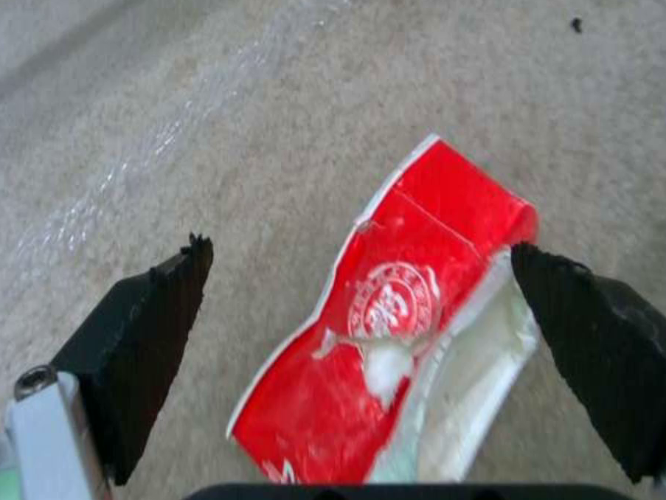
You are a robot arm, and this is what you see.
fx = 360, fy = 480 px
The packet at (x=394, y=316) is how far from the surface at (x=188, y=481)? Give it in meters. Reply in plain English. I'd say 0.129 metres.
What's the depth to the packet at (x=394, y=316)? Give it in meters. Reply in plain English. 0.162 metres or so.
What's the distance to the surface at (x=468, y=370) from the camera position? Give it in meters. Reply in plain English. 0.152 metres, roughly.
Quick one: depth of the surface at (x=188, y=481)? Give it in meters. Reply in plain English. I'd estimate 0.191 metres.
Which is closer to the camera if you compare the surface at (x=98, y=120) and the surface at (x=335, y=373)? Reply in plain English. It looks like the surface at (x=335, y=373) is nearer.
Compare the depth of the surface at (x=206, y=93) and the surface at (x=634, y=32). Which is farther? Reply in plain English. The surface at (x=206, y=93) is further.
